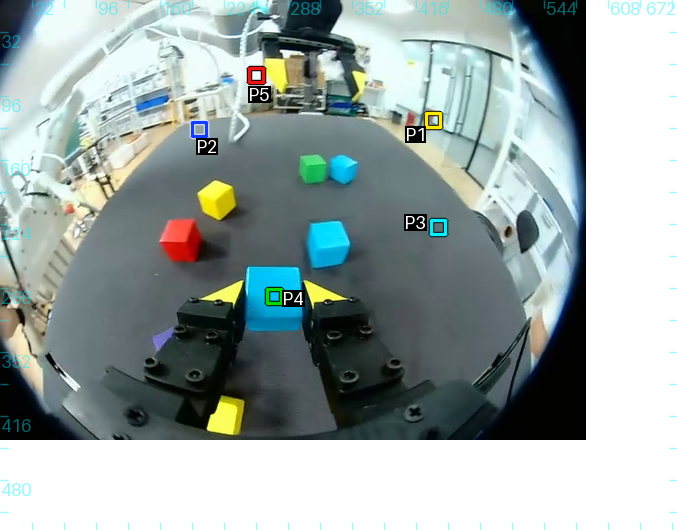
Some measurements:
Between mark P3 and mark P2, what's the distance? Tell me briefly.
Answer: It comes to 0.593 metres.
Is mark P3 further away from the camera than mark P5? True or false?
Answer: False.
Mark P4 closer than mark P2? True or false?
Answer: True.
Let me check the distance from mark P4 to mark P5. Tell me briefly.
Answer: They're about 4.220 metres apart.
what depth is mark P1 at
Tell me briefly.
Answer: Its depth is about 2.739 metres.
